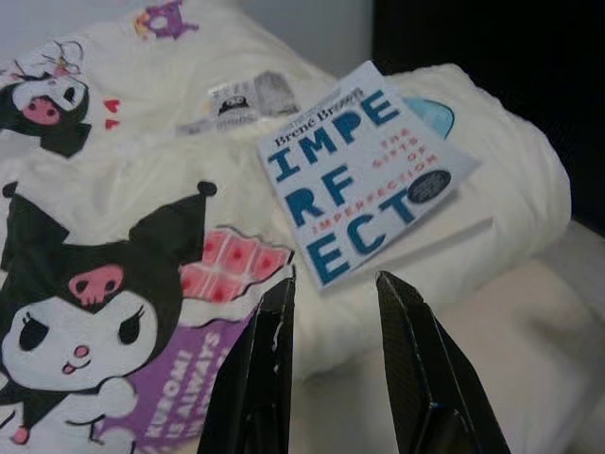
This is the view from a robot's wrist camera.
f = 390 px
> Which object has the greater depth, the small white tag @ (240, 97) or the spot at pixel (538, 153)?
the small white tag @ (240, 97)
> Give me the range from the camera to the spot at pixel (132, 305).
approximately 0.274m
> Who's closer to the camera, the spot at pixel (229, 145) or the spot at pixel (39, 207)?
the spot at pixel (39, 207)
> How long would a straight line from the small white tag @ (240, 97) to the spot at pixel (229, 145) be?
approximately 0.093m
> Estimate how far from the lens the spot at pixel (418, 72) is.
approximately 0.427m
